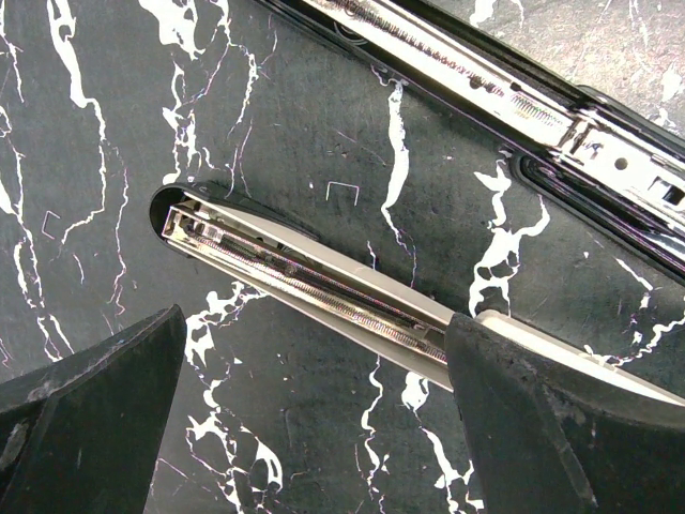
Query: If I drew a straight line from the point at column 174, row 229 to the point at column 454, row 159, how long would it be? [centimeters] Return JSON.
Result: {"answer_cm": 11.9}
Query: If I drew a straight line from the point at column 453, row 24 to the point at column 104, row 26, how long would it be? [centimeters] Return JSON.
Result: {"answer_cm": 14.5}
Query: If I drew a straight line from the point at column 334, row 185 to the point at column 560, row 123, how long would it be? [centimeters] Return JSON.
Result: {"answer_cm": 8.4}
